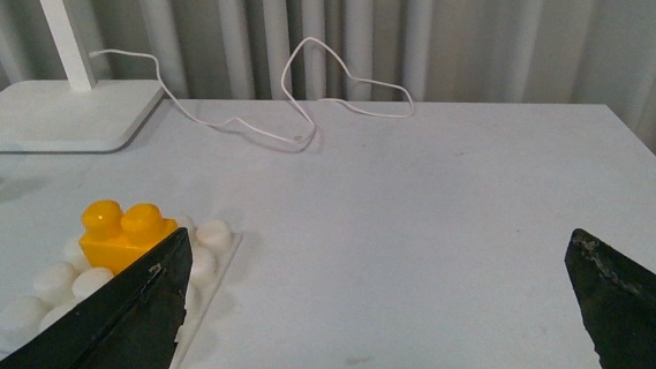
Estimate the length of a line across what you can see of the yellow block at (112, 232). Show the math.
Physical span ≈ 5.8 cm
Edge pixels: (84, 254), (150, 204)
Span in pixels = sqrt((150 - 84)^2 + (254 - 204)^2) = 83 px
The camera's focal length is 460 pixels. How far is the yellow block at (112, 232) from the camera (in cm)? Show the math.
Distance from the camera = focal length * physical span / span in pixels = 460 * 5.8 / 83 = 32.1 cm
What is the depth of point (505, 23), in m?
0.59
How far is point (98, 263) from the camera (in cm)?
31.5
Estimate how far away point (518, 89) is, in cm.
60.0
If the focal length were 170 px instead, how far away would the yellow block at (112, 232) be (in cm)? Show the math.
Distance from the camera = focal length * physical span / span in pixels = 170 * 5.8 / 83 = 11.9 cm
